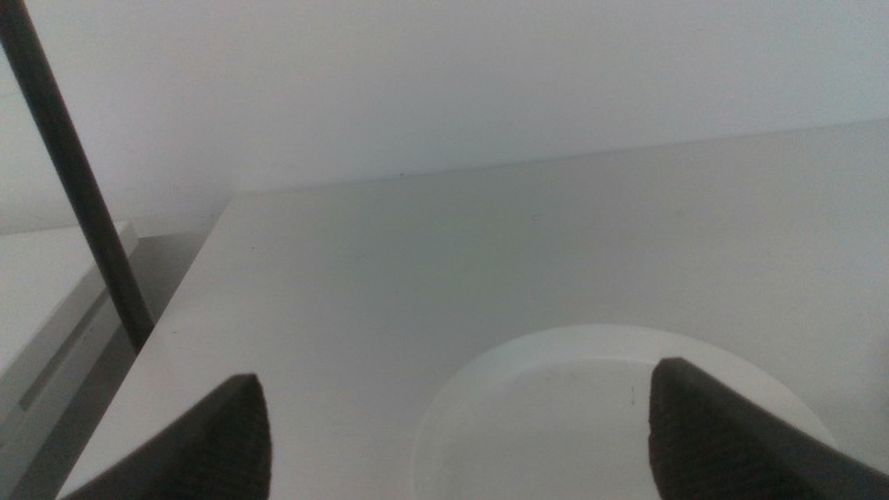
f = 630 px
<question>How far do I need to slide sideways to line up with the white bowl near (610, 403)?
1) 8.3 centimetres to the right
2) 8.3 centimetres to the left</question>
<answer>1)</answer>
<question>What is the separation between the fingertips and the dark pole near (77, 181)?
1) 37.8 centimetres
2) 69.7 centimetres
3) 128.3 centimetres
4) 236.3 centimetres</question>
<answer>1)</answer>
